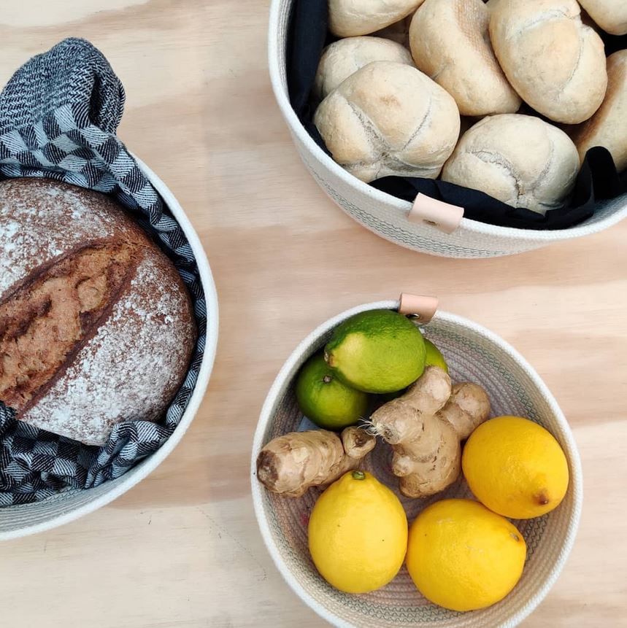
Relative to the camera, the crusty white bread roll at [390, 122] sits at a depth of 56.1 centimetres.
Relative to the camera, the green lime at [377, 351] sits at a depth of 56.6 centimetres.
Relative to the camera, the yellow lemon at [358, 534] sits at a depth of 56.4 centimetres.
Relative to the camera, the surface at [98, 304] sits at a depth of 56.9 centimetres.
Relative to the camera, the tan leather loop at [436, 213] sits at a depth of 53.3 centimetres.
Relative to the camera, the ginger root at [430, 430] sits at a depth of 59.1 centimetres.
